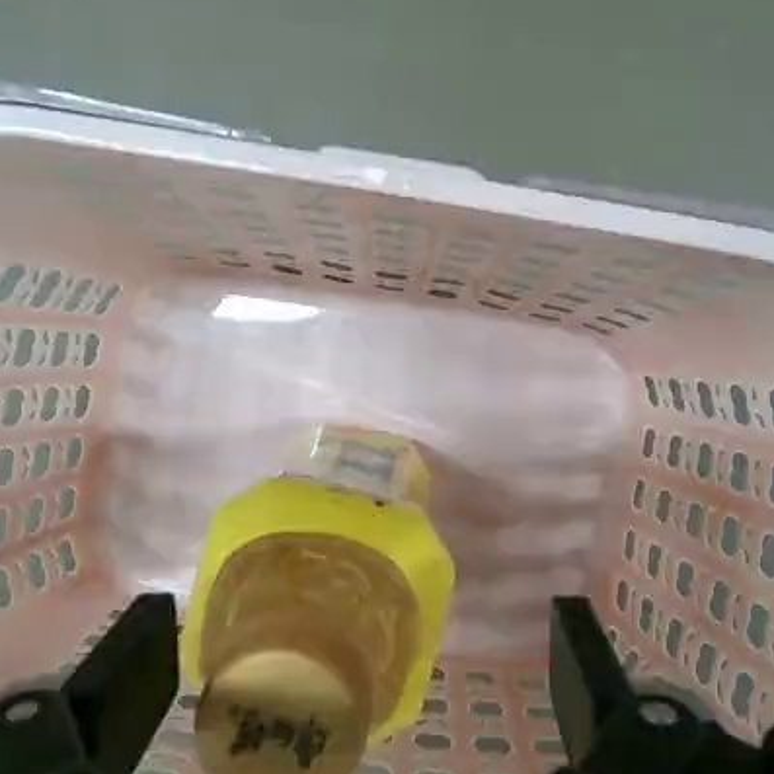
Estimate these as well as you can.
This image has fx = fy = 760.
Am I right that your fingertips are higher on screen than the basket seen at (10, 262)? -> no
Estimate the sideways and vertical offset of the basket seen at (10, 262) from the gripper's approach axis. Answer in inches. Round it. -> left by 5 inches, up by 3 inches
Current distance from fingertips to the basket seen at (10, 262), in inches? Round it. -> 7 inches
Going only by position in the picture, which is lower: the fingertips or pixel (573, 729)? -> pixel (573, 729)
